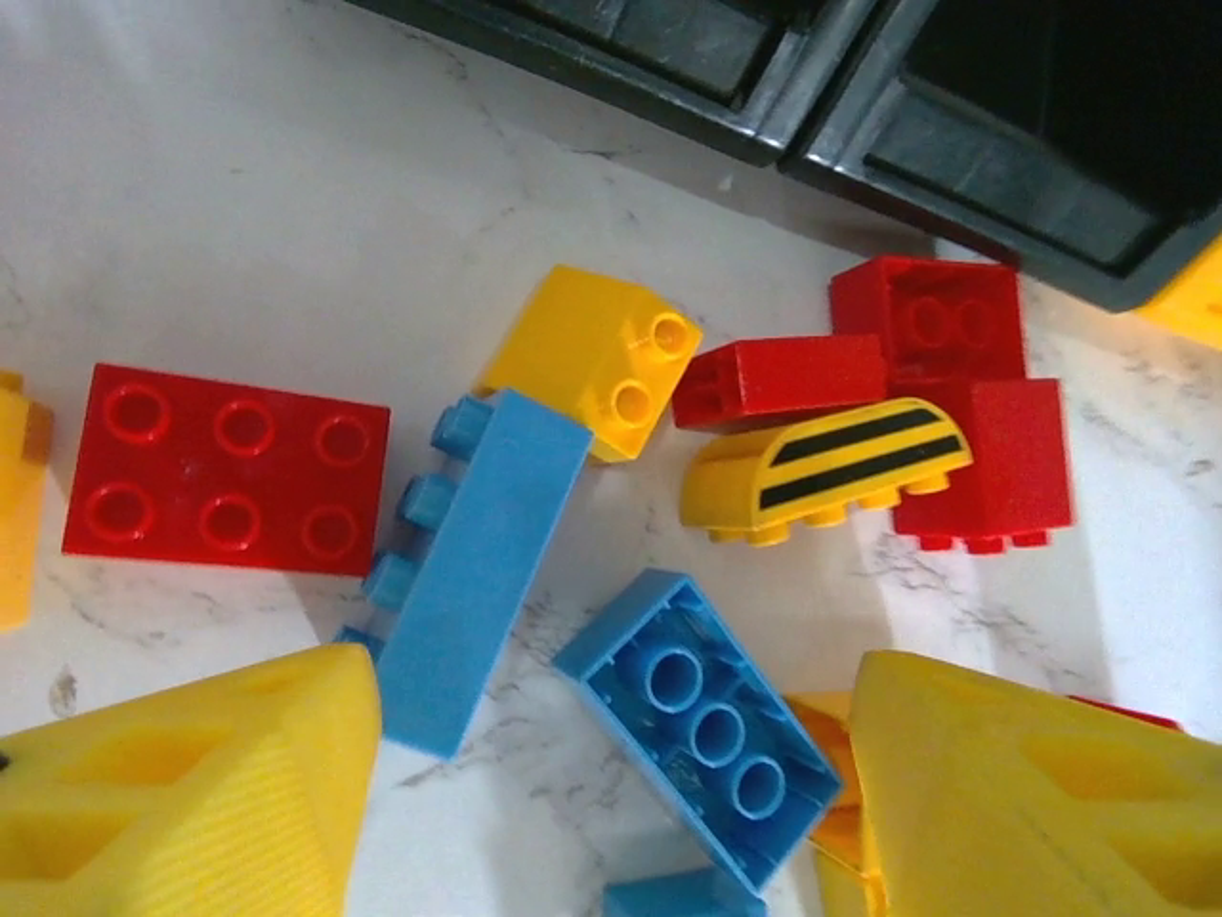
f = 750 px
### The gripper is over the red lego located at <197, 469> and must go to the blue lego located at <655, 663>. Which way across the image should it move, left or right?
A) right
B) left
A

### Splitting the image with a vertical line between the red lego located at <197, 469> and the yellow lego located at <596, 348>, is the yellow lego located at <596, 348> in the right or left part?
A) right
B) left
A

